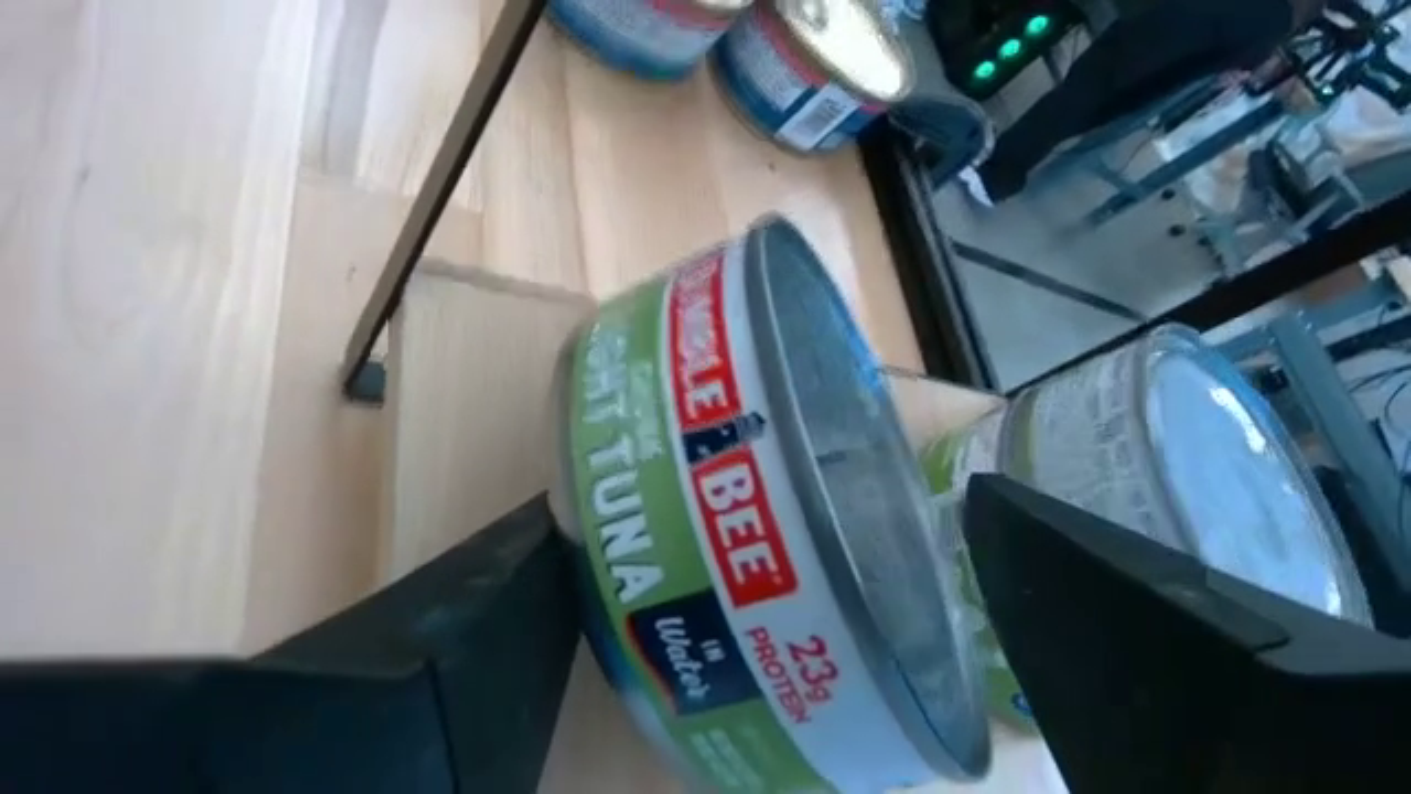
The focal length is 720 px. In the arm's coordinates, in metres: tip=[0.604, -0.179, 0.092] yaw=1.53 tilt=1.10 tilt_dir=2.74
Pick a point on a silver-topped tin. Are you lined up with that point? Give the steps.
Silver-topped tin: at (1202, 451)
Going straight down, the gripper lands at: (551, 649)
Gap right in the image ≈ 0.093 m
Gap up in the image ≈ 0.030 m
Image right, in the arm's axes = (cos(yaw), sin(yaw)) = (cos(1.53), sin(1.53)) = (0.041, 0.999)
Image up, in the arm's axes = (-sin(yaw), cos(yaw)) = (-0.999, 0.041)
Move = gap right * image right + gap up * image up = 0.093 * (0.041, 0.999) + 0.030 * (-0.999, 0.041) = (-0.026, 0.094) m
Goal = tip + move = (0.604, -0.179) + (-0.026, 0.094) = (0.578, -0.085) m
Length of the move = sqrt((-0.026)^2 + 0.094^2) = 0.098 m
Lined up (within 0.02 m)? 0.098 >= 0.02, so no
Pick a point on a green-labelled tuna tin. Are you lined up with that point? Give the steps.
Green-labelled tuna tin: at (750, 530)
Going straight down, the gripper lands at: (551, 649)
Gap right in the image ≈ -0.020 m, after correcting for the viewing angle (in raw pixels, the point is right of the landing spot)
Gap up in the image ≈ -0.015 m, after correcting for the viewing angle (in raw pixels, the point is above the landing spot)
Image right, in the arm's axes = (cos(yaw), sin(yaw)) = (cos(1.53), sin(1.53)) = (0.041, 0.999)
Image up, in the arm's axes = (-sin(yaw), cos(yaw)) = (-0.999, 0.041)
Move = gap right * image right + gap up * image up = -0.020 * (0.041, 0.999) + (-0.015) * (-0.999, 0.041) = (0.014, -0.021) m
Goal = tip + move = (0.604, -0.179) + (0.014, -0.021) = (0.618, -0.200) m
Length of the move = sqrt(0.014^2 + (-0.021)^2) = 0.025 m
Lined up (within 0.02 m)? 0.025 >= 0.02, so no
